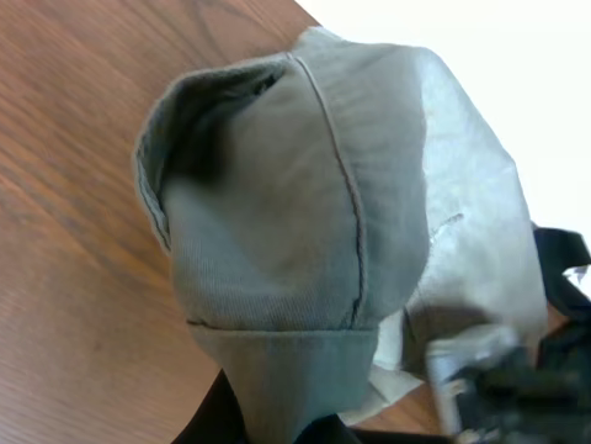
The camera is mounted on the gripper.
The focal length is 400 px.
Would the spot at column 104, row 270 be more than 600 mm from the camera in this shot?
nope

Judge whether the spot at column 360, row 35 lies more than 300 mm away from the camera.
yep

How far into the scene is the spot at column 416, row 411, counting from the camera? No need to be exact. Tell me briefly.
Approximately 399 mm.

